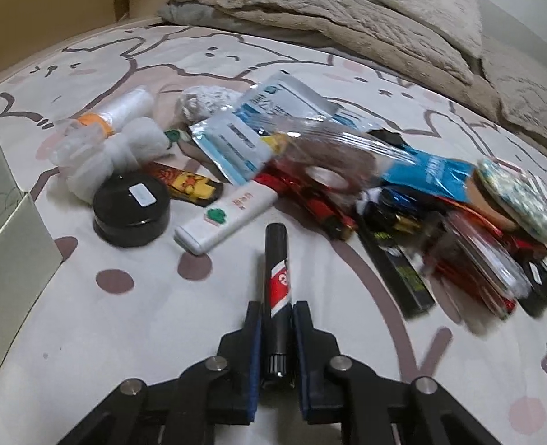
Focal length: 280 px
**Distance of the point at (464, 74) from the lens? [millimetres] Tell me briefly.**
The distance between the lens and the point at (464, 74) is 495 millimetres.

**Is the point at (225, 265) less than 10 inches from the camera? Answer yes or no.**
Yes

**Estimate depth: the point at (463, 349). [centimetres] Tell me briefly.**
Measured from the camera, the point at (463, 349) is 11.9 centimetres away.

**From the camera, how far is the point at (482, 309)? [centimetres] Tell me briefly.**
The distance between the lens and the point at (482, 309) is 13.9 centimetres.

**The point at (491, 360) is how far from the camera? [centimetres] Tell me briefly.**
In camera coordinates, the point at (491, 360) has a depth of 11.2 centimetres.

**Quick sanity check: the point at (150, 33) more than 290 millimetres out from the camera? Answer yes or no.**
Yes

